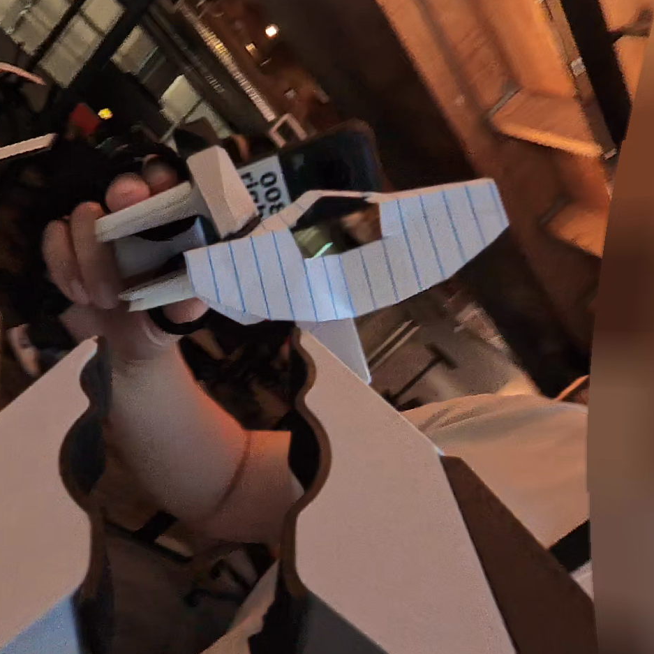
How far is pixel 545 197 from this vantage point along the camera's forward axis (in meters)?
5.485

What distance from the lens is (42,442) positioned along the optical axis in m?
0.086

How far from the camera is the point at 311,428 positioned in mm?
100

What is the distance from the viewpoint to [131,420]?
380mm

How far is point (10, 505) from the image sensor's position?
7.3cm

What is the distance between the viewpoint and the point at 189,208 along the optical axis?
20.2 cm

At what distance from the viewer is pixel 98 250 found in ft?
0.868

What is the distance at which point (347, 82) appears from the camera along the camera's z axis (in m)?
4.389
